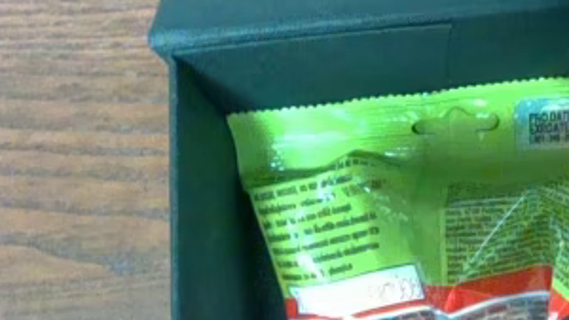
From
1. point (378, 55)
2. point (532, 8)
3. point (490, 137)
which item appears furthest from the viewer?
point (490, 137)

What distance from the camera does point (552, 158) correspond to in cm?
19.1

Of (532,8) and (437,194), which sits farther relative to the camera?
(437,194)

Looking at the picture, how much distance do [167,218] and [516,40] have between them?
14.7cm

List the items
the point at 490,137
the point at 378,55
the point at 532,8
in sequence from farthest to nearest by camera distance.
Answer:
1. the point at 490,137
2. the point at 378,55
3. the point at 532,8

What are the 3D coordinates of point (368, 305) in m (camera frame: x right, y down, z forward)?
(0.028, 0.049, 0.203)

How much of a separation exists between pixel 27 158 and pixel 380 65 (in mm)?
159

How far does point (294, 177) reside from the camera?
0.697 ft

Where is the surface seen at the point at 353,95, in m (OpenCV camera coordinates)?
(0.023, -0.021, 0.205)

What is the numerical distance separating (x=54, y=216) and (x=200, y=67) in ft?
0.368

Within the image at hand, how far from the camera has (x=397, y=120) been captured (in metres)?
0.208

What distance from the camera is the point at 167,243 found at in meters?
0.247

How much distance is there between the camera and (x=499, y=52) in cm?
17.8

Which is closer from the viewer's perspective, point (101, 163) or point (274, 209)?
point (274, 209)

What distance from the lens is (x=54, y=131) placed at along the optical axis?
0.886 ft

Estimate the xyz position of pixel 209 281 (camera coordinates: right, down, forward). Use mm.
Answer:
(-21, 35, 180)

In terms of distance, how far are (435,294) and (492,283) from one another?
0.062 feet

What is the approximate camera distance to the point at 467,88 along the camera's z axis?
0.201 meters

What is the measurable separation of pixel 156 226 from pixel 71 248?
3.5cm

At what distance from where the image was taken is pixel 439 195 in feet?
0.617

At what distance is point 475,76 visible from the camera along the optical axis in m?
0.193

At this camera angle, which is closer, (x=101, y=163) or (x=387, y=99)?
(x=387, y=99)

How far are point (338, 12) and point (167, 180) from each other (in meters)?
0.115
